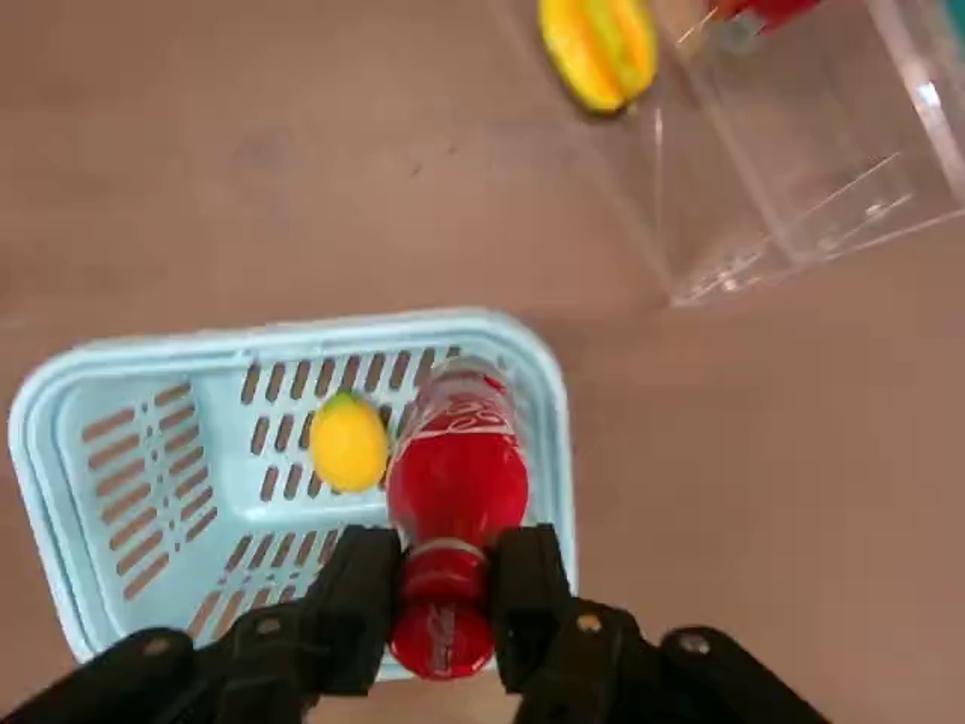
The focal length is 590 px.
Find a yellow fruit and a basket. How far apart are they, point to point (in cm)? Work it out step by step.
Yellow fruit: pixel (347, 436), depth ≈ 46.9 cm
Basket: pixel (178, 506), depth ≈ 45.8 cm
Gap in the image plane ≈ 14.2 cm
Depth gap = 46.9 − 45.8 = 1.1 cm
Total distance = √(gap in the image plane² + depth gap²) = √(14.2² + 1.1²) = 14.2 cm
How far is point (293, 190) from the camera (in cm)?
47.7
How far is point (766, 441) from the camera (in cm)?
54.0
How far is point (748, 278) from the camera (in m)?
0.50
